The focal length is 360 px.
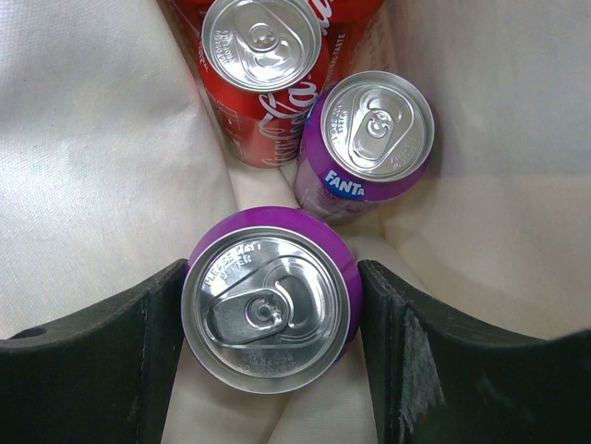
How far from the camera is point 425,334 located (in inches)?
3.16

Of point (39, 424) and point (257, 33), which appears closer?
point (39, 424)

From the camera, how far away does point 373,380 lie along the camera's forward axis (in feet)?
0.42

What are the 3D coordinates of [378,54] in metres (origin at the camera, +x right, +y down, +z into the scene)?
(0.051, -0.107, 0.226)

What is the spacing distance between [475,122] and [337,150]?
60 mm

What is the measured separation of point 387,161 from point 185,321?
11.3cm

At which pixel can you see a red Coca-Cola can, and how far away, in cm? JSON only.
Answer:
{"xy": [263, 55], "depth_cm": 16.3}

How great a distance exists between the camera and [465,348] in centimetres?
6.2

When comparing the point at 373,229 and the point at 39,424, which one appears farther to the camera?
the point at 373,229

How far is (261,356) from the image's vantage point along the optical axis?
0.11m

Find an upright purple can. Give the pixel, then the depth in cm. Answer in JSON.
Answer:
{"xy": [266, 305], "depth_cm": 11.2}

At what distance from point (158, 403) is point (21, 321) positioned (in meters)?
0.06

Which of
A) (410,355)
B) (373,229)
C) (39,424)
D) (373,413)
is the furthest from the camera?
(373,229)

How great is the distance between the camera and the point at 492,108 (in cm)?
14.1

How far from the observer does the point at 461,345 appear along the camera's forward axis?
0.06m

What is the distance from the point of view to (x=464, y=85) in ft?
0.51

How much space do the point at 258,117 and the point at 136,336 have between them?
0.389 feet

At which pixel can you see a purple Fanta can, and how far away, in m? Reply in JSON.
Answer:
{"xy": [370, 139], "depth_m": 0.171}

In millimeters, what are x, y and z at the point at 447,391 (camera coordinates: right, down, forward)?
(29, 32, 70)

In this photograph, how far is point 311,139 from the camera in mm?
179
